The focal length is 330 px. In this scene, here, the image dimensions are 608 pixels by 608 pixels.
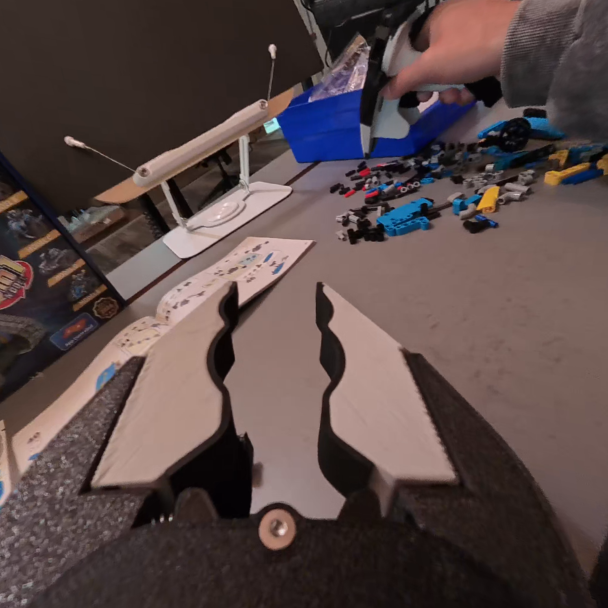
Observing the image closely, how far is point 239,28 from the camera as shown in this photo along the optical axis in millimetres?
459

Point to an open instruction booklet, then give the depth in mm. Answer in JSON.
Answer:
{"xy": [251, 264], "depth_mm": 414}

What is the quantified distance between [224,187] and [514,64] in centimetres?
269.6

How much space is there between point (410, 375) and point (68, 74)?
20.42 inches

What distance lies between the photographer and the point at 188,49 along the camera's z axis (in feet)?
1.423

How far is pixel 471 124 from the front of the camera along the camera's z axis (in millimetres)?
518

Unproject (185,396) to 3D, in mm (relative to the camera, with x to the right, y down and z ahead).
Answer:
(-29, 23, 77)

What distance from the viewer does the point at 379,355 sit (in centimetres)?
9.4

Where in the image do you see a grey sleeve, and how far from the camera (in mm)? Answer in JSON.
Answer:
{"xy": [601, 32], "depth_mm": 238}

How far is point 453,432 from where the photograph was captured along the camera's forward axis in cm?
7.3

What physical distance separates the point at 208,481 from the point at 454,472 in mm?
51

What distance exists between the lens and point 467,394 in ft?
0.664

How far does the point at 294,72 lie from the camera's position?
0.495 meters

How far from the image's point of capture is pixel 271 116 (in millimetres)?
486

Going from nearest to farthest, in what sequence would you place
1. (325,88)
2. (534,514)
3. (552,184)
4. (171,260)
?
(534,514), (552,184), (171,260), (325,88)

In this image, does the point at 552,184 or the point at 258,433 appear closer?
the point at 258,433

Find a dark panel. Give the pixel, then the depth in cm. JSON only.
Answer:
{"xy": [103, 32], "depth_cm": 39.5}

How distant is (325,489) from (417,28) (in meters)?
0.425

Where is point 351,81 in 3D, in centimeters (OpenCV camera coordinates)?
(7.4, -36.7, 56.8)

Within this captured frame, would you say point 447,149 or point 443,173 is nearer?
point 443,173
